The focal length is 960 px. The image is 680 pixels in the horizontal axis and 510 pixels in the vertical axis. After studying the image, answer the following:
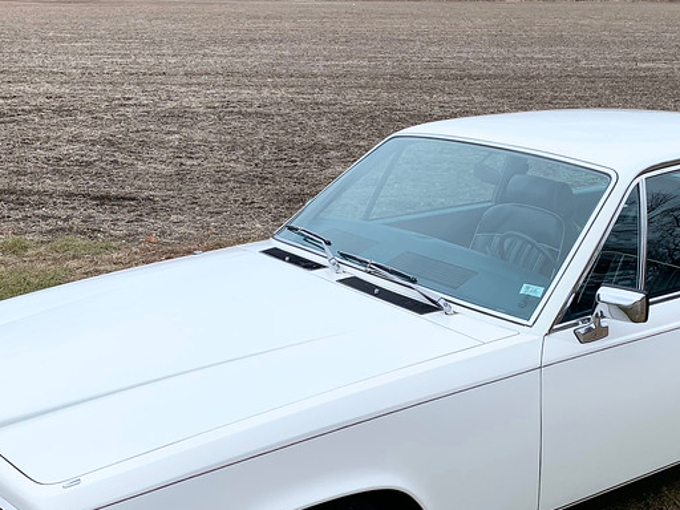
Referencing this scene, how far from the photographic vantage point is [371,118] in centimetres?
1642

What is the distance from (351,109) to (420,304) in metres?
14.7

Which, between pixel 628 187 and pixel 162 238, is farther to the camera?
pixel 162 238

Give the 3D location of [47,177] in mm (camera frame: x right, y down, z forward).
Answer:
(-3394, -881, 11847)

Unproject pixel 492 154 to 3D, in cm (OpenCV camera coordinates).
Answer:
(60, -39, 378)

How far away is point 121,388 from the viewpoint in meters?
2.79

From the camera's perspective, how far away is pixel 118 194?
10.9 meters

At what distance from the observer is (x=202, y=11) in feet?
211

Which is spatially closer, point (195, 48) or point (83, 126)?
point (83, 126)

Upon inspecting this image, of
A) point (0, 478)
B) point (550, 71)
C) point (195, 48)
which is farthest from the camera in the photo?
point (195, 48)

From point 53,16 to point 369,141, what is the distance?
44.6 metres

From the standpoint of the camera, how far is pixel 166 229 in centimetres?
928

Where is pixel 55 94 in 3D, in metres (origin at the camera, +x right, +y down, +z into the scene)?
(-5.49, -3.07, 19.87)

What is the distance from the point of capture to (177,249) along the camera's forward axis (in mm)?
8454

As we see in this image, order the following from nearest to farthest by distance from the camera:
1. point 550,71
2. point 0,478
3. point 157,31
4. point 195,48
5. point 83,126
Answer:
point 0,478 < point 83,126 < point 550,71 < point 195,48 < point 157,31

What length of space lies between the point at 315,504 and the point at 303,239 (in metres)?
1.62

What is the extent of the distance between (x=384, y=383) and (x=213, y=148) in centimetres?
1152

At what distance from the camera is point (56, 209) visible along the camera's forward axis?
33.4ft

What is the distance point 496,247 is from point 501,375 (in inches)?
26.7

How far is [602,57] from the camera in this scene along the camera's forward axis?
29161 mm

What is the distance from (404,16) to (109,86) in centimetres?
3901

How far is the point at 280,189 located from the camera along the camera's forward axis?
11051 millimetres

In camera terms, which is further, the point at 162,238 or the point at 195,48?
the point at 195,48
